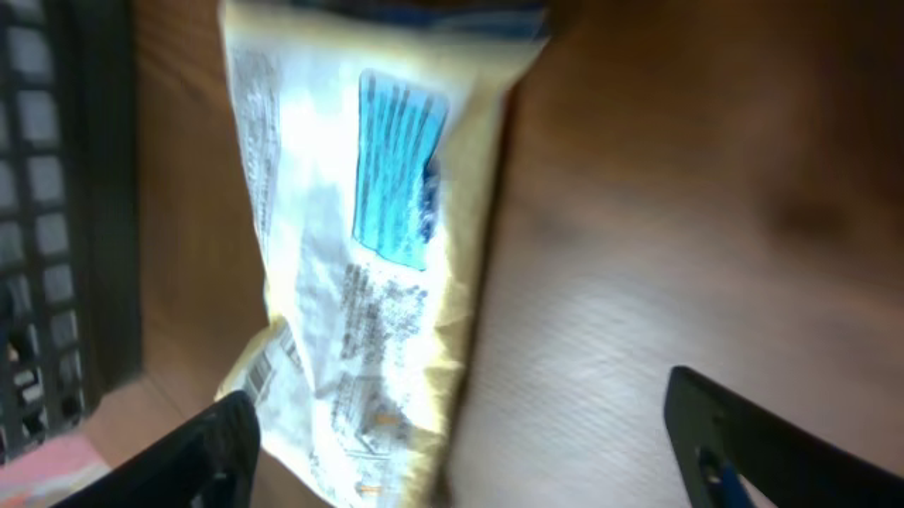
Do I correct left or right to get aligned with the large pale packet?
Left
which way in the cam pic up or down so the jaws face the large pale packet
Up
